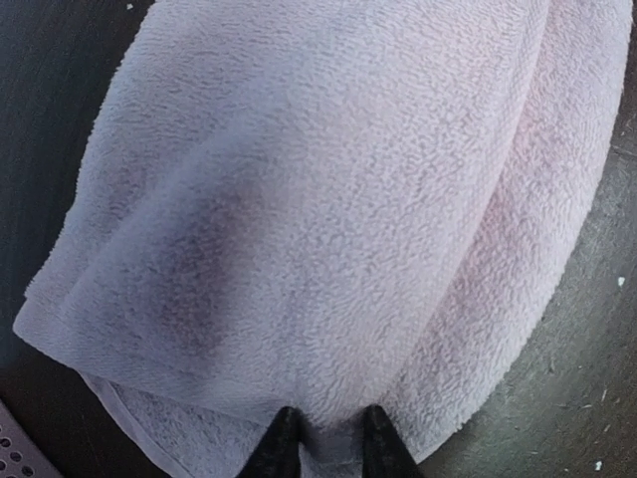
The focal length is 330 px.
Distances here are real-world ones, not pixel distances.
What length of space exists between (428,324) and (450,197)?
33 millimetres

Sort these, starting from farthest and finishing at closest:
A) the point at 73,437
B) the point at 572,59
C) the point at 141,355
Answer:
the point at 73,437
the point at 141,355
the point at 572,59

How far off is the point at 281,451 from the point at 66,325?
0.318 feet

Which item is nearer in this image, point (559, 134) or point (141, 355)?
point (559, 134)

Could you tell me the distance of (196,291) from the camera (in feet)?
0.309

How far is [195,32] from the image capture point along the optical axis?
0.301 feet

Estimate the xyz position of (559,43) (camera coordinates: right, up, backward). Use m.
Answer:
(0.068, 0.060, -0.069)

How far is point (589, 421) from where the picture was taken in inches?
3.08

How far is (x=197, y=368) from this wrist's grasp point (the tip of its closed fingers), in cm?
4.4

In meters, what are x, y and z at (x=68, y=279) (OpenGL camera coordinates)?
(-0.099, -0.012, -0.102)

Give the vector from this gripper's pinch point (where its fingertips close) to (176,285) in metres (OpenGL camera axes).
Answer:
(-0.047, 0.042, -0.002)

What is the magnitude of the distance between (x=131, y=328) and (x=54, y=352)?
4.8 centimetres

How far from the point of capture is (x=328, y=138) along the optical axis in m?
0.084

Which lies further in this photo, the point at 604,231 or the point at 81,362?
the point at 81,362

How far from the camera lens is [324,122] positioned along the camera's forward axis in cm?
8.4

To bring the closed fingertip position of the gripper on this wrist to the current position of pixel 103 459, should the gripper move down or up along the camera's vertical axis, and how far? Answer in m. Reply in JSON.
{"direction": "down", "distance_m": 0.065}

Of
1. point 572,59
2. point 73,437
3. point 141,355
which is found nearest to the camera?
point 572,59

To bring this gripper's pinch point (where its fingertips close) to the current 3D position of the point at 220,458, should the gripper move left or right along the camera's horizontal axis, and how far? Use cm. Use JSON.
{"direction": "left", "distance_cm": 3.8}

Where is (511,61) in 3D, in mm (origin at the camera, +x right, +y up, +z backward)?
(51, 52, -73)

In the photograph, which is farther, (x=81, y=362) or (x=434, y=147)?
(x=81, y=362)

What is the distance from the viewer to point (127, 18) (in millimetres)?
103

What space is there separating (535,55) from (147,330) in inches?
5.72

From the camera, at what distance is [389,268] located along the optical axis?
83mm

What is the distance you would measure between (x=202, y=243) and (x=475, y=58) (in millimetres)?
93

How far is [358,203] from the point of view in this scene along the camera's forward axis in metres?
0.083

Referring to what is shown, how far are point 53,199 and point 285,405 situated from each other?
5.47 inches

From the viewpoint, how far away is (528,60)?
72mm
